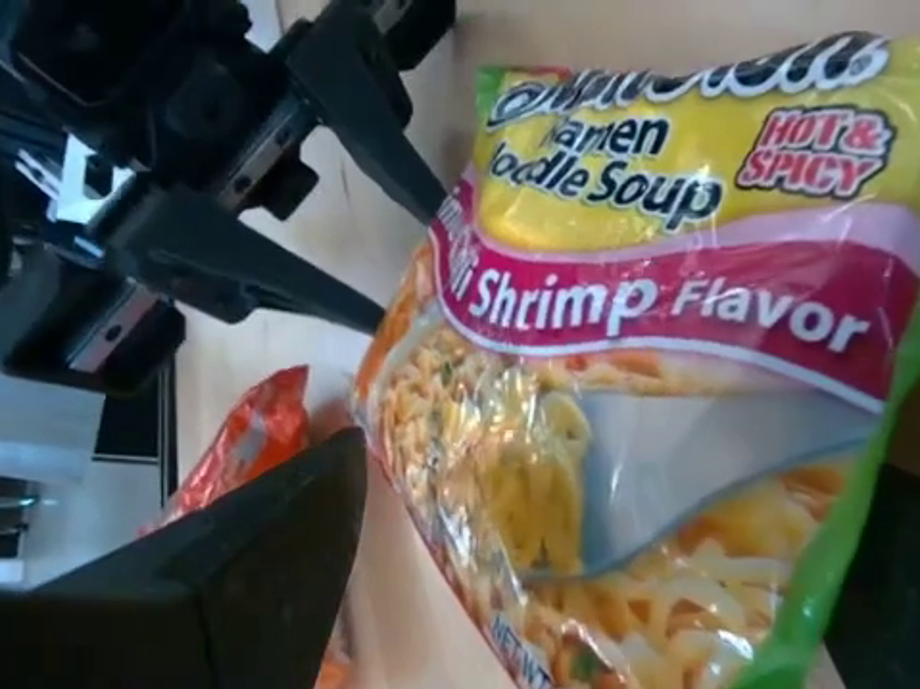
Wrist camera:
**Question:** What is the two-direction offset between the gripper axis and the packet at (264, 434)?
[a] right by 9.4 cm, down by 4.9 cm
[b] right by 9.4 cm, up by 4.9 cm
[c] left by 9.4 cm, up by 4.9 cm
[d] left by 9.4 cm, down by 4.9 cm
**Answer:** d

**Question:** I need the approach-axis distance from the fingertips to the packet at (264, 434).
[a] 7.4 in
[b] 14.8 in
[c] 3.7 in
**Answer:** c

